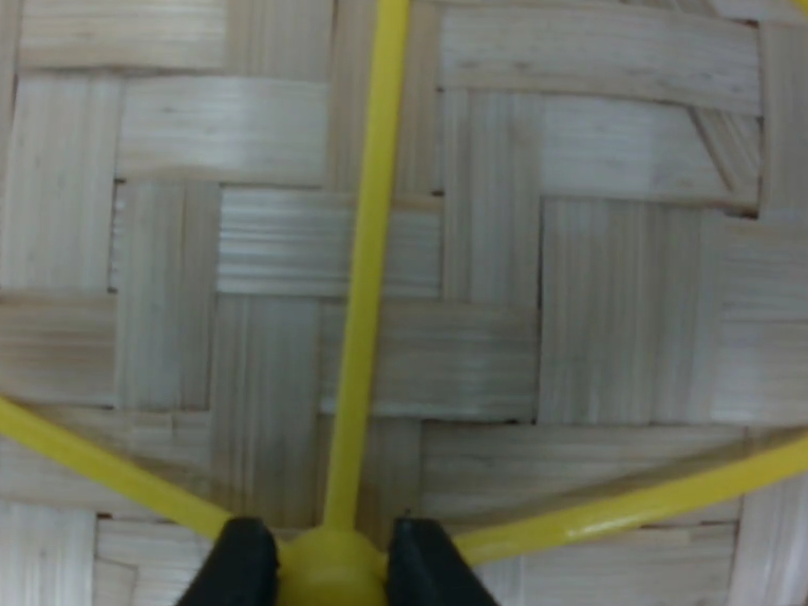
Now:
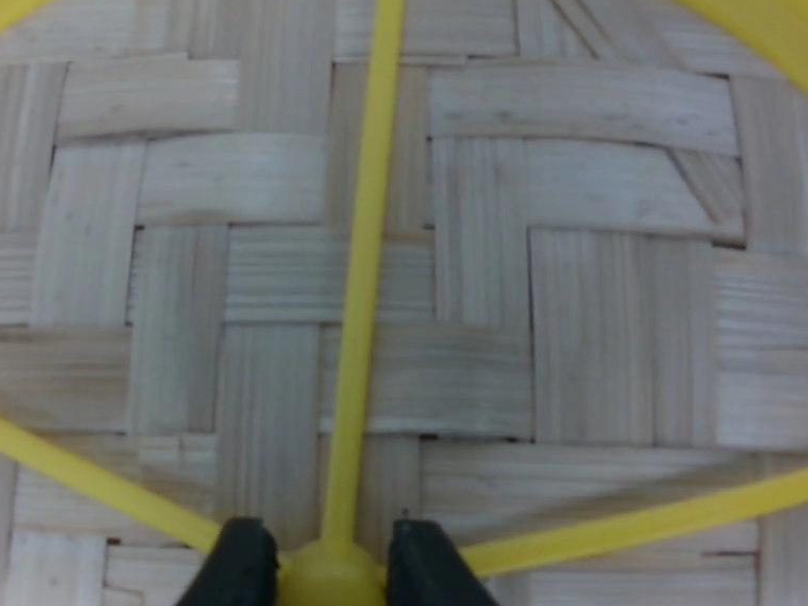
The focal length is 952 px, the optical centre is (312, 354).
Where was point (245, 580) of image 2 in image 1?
on the gripper
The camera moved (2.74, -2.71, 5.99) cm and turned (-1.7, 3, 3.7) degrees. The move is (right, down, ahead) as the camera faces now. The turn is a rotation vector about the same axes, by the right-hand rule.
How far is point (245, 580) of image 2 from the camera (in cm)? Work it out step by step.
Match in image 1: it moves with the camera, so can't triangulate
Estimated depth ≈ 9.7 cm
